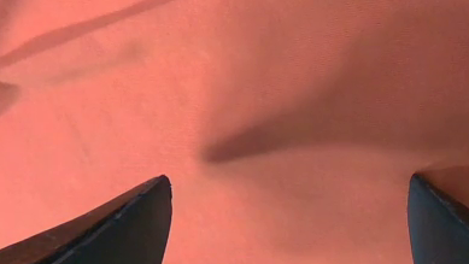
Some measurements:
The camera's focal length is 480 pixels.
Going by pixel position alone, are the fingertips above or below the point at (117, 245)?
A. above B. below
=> A. above
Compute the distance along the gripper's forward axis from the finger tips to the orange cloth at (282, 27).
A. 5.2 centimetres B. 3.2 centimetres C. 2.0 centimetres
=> B. 3.2 centimetres
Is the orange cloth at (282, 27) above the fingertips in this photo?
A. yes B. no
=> A. yes
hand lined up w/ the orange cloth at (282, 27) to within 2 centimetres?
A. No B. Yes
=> A. No
